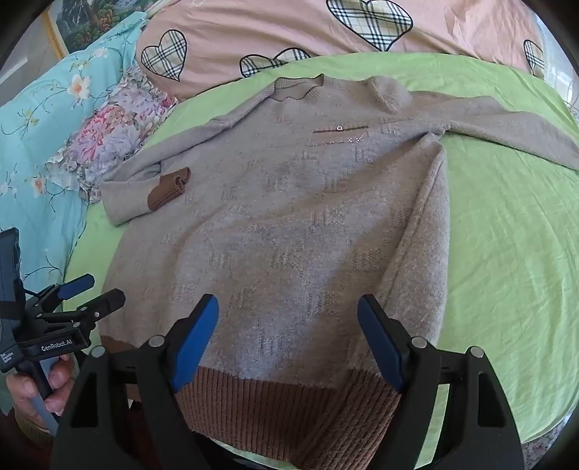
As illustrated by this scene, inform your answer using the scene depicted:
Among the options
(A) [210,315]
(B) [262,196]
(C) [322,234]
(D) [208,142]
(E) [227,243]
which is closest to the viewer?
(A) [210,315]

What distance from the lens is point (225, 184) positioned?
0.897 feet

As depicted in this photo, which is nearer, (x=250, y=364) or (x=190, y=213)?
(x=250, y=364)

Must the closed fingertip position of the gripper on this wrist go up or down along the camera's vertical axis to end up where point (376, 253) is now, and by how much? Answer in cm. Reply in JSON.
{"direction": "up", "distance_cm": 2.5}

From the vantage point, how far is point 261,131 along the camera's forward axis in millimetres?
339

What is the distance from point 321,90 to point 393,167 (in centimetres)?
25.5

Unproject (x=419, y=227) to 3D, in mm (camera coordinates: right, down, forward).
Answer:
(100, -9, 148)

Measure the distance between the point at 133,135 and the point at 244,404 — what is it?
0.725 metres

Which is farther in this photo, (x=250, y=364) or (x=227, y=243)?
(x=227, y=243)

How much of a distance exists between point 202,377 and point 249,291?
8.8cm

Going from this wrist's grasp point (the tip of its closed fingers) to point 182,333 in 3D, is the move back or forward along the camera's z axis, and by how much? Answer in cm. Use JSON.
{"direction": "back", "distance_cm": 5.2}

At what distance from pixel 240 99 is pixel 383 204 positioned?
434 mm

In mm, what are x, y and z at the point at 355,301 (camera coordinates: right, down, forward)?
(51, 46, 156)

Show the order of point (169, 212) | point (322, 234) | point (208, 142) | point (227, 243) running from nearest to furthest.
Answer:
point (322, 234)
point (227, 243)
point (169, 212)
point (208, 142)

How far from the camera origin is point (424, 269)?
0.426 ft

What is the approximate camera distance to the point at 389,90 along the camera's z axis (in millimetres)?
287

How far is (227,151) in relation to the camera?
33.2 centimetres

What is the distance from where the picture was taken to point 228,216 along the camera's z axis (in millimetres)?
232

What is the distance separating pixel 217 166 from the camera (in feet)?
1.022

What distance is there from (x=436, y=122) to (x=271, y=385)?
1.103 ft

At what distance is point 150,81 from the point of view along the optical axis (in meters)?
0.510

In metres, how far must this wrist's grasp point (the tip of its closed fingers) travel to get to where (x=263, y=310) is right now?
0.045

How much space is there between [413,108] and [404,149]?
0.136 m

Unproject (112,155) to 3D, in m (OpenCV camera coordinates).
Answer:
(-0.503, -0.240, 0.461)

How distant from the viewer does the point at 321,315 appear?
0.511ft

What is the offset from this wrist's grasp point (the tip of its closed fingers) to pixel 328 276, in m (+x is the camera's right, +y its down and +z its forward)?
(0.030, -0.008, 0.038)
